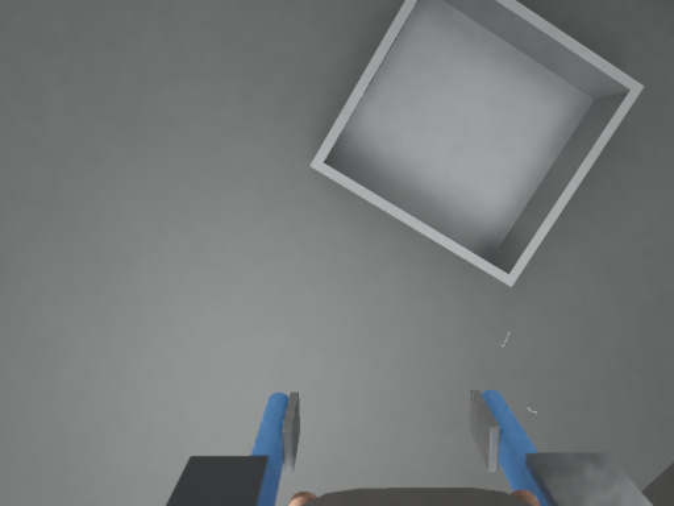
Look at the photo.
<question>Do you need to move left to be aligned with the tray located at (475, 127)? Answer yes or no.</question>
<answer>No</answer>
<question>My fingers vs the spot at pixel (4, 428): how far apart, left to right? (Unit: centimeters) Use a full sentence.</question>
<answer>The lateral shift required before the jaws line up with the spot at pixel (4, 428) is 23.6 cm left.</answer>
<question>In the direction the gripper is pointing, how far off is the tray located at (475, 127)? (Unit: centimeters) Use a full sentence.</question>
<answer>Along the tool axis, the tray located at (475, 127) sits beyond the tool tip by 18.5 cm.</answer>
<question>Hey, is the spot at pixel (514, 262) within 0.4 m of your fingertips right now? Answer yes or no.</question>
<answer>Yes</answer>
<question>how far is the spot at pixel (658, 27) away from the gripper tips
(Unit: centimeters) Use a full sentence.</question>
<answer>The gap between the jaw tips and the spot at pixel (658, 27) is about 29.7 cm.</answer>
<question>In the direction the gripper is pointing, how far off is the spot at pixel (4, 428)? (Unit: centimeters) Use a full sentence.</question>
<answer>In the gripper's forward direction, the gap from the tips to the spot at pixel (4, 428) measures 17.2 cm.</answer>
